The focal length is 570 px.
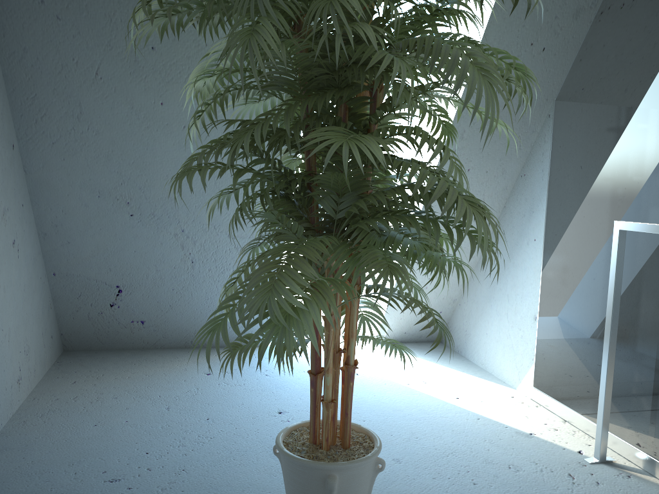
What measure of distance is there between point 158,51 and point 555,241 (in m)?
1.81

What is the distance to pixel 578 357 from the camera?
2336 mm

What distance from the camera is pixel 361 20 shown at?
1271mm

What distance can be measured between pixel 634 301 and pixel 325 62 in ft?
4.87

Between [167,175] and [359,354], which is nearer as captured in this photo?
[167,175]

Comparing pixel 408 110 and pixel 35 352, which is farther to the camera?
pixel 35 352

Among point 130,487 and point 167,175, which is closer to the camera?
point 130,487

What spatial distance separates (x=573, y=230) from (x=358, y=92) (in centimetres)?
141

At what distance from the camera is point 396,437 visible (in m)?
2.18

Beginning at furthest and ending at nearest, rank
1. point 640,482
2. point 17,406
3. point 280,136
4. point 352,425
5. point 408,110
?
point 17,406 > point 640,482 > point 352,425 > point 280,136 > point 408,110

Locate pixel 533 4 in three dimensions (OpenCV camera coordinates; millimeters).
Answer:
(788, -937, 2208)

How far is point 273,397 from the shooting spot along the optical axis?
2549 millimetres

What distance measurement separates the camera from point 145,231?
2654 mm

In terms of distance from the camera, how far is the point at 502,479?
6.18 ft

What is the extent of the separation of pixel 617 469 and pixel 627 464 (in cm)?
7

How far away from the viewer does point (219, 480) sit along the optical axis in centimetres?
181

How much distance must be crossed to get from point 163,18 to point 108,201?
1.40m

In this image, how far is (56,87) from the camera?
2.12 meters

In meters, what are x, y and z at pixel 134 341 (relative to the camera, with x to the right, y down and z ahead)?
(-1.08, 0.52, 3.16)

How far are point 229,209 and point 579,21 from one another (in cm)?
168

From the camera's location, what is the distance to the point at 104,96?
2.18 meters

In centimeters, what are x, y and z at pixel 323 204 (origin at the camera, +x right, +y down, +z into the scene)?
(-1, -10, 135)

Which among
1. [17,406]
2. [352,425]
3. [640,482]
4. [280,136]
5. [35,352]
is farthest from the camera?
[35,352]
